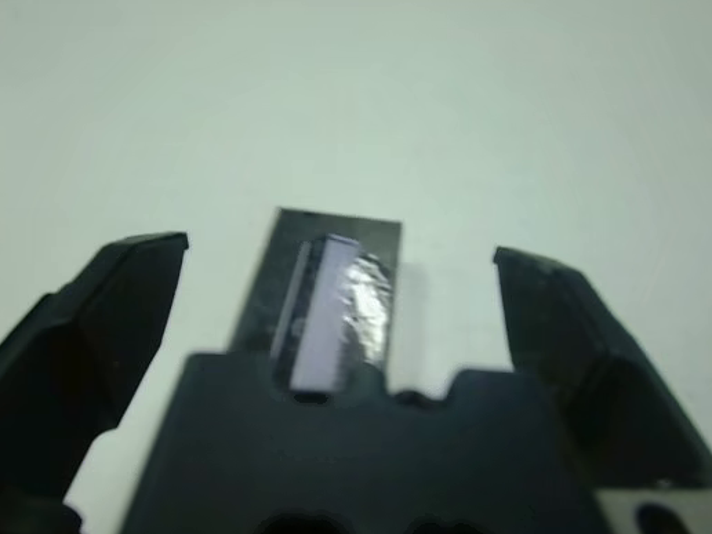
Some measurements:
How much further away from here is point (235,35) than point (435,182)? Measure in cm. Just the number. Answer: 10.1
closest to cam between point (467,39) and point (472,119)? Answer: point (472,119)
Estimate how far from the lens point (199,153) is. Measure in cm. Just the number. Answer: 22.9
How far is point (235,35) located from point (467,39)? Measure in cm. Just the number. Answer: 18.0
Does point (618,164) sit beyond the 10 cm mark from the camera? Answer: yes
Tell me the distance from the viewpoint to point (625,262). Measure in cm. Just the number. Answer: 19.2
